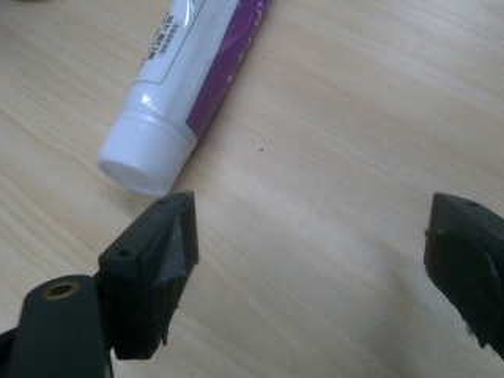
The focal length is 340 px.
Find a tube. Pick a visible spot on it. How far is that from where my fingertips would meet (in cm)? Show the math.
Where the fingertips would meet: pixel (306, 215), depth ≈ 11.2 cm
Tube: pixel (207, 30), depth ≈ 13.8 cm
Ahead = object depth − fingertip depth = 13.8 − 11.2 = 2.6 cm
Right of the fingertips ≈ -3.8 cm
Down from the fingertips ≈ -7.3 cm
Distance = √(ahead² + right² + down²) = √(2.6² + (-3.8)² + (-7.3)²) = 8.6 cm
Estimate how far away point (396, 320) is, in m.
0.116
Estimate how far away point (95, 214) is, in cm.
13.6
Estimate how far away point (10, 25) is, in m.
0.181
